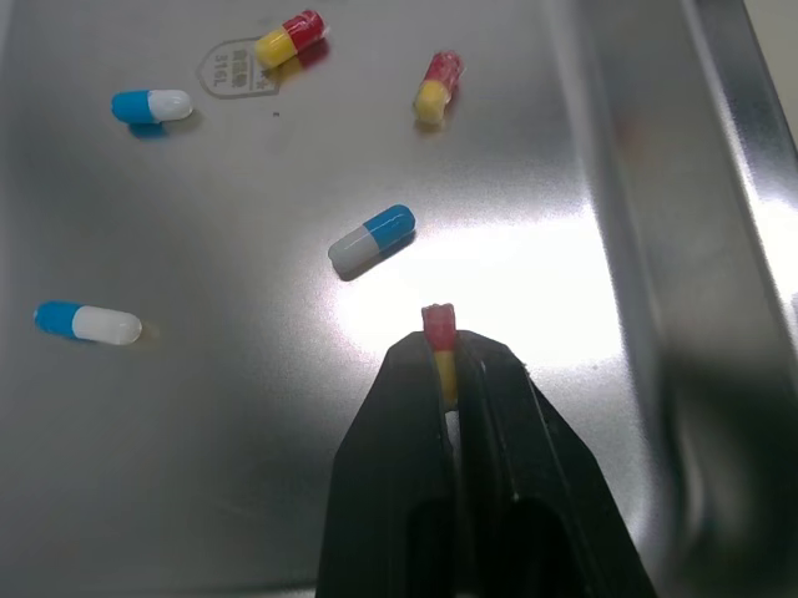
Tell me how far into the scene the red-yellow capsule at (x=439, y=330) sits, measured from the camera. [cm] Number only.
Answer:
10.1
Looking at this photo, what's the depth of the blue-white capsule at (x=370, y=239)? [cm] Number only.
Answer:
10.9
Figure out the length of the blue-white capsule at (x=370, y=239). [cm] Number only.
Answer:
2.1
